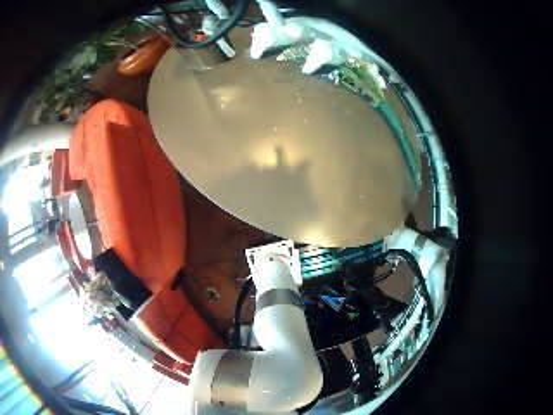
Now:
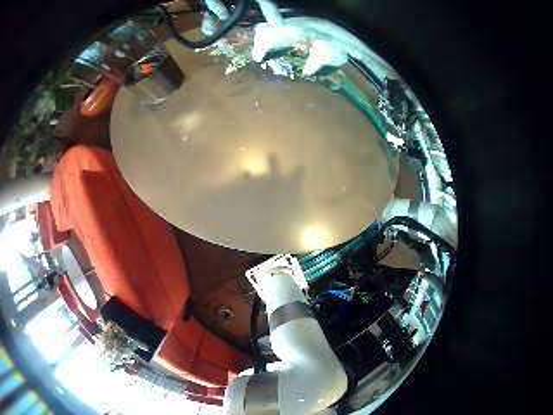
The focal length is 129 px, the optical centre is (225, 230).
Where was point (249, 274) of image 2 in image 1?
[249, 253]
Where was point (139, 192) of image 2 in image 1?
[164, 147]
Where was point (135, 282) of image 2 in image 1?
[135, 239]
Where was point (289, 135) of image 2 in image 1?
[321, 131]
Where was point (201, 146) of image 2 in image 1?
[236, 117]
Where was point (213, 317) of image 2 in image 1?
[199, 294]
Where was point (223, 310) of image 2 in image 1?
[211, 290]
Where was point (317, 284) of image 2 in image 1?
[310, 283]
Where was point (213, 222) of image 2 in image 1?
[229, 190]
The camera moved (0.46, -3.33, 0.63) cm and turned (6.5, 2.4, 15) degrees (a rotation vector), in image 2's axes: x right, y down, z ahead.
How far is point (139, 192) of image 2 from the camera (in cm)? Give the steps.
In image 1: (164, 147)
Lens distortion: too large to triangulate
Depth by eye: about 25.3 cm
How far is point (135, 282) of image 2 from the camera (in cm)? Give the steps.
In image 1: (135, 239)
Lens distortion: too large to triangulate
Depth by eye: about 56.3 cm
